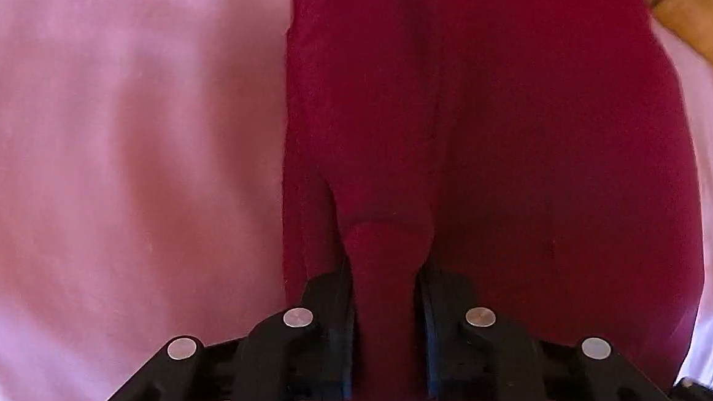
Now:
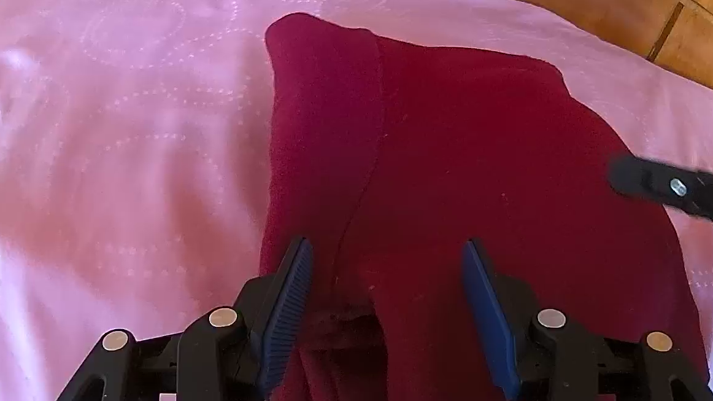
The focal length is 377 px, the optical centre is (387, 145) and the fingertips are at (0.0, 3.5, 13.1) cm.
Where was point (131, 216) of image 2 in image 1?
[80, 206]
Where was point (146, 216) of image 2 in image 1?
[99, 205]
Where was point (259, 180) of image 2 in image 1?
[247, 142]
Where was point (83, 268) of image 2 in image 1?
[32, 295]
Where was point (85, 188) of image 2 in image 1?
[17, 163]
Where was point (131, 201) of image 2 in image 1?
[76, 182]
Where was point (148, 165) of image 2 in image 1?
[95, 120]
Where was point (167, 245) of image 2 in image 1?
[134, 254]
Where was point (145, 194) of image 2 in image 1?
[95, 168]
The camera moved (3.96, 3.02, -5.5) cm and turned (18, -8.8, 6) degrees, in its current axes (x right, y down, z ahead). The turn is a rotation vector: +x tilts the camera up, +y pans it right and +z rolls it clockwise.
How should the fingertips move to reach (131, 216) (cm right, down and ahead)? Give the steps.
Match in image 1: (80, 206)
Lens distortion: significant, but it mostly cancels in the depth
Without the rotation = (80, 206) rotated by (-18, 8.8, -6) degrees = (152, 355)
Shift in y = 355 - 216 = 139 px
Pixels from centre = 355 - 145 = 210 px
Depth = (focal length * move down - pixels from centre * move ahead) / shift = (377 * 3.02 - 210 * (-5.5)) / 139 = (1138.54 - (-1155)) / 139 = 2293.54 / 139 = 16.5 cm
Right of the camera ~ -13.7 cm
Down from the camera ~ 3.8 cm
From the fingertips = (right, down, depth) - fingertips = (-13.7, 3.8, 16.5) - (0.0, 3.5, 13.1) = (-13.7, 0.3, 3.4) cm
Between the fingers? no
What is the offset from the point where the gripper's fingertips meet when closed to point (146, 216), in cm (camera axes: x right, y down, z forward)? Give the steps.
Match in image 1: (99, 205)
Lens distortion: significant, but it mostly cancels in the depth
Without the rotation = (99, 205) rotated by (-18, 8.8, -6) degrees = (170, 353)
Shift in y = 353 - 216 = 137 px
Pixels from centre = 353 - 145 = 208 px
Depth = (focal length * move down - pixels from centre * move ahead) / shift = (377 * 3.02 - 208 * (-5.5)) / 137 = (1138.54 - (-1144)) / 137 = 2282.54 / 137 = 16.7 cm
Right of the camera ~ -12.8 cm
Down from the camera ~ 3.7 cm
From the fingertips = (right, down, depth) - fingertips = (-12.8, 3.7, 16.7) - (0.0, 3.5, 13.1) = (-12.8, 0.2, 3.6) cm
Between the fingers? no
